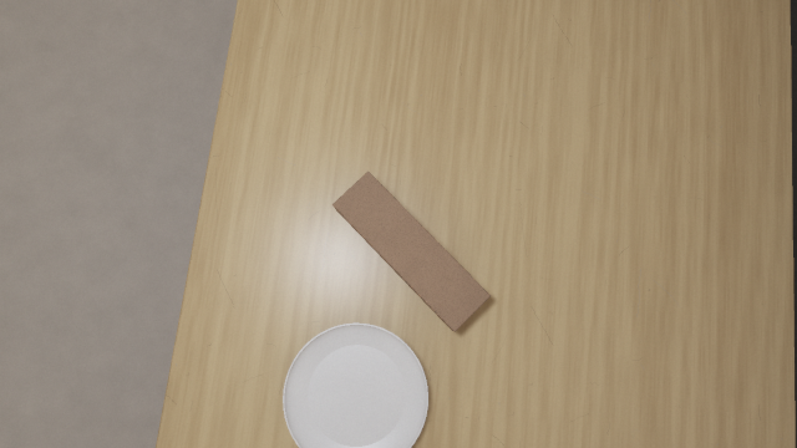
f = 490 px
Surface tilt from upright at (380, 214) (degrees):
90
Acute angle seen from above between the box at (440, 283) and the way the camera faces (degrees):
42
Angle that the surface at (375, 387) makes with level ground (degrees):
0
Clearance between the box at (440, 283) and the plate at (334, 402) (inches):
1.6
